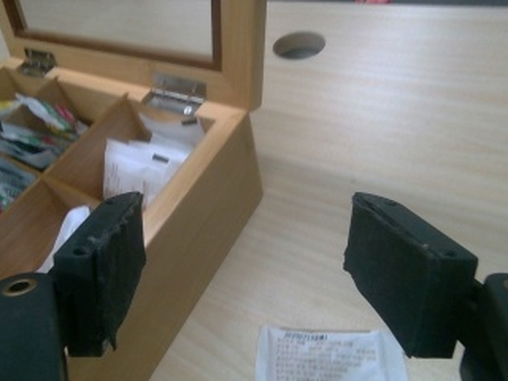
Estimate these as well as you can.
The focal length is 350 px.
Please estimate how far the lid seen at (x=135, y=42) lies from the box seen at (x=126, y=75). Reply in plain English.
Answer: Somewhere around 2.1 centimetres.
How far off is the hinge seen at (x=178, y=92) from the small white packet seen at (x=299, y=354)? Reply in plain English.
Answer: approx 15.4 centimetres
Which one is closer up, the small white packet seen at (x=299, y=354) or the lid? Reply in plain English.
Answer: the small white packet
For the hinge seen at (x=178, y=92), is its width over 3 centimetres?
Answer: No
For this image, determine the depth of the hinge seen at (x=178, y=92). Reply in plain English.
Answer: It's about 19.9 centimetres away.
